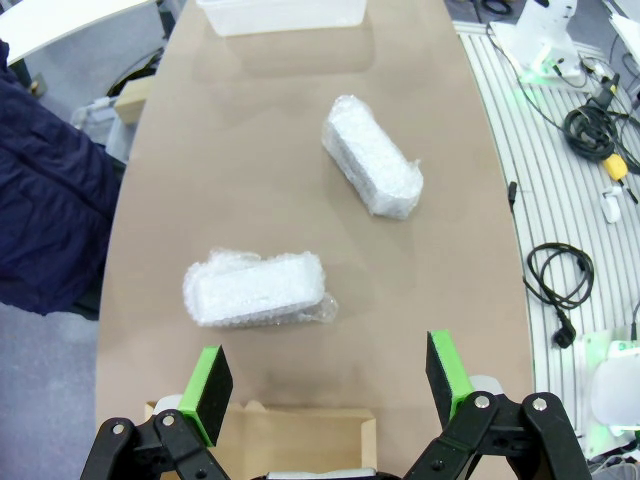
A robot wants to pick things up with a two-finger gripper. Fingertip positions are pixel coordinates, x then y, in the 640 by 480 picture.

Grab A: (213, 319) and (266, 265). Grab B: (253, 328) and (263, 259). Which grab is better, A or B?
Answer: B

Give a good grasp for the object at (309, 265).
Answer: [[254, 329], [257, 257]]

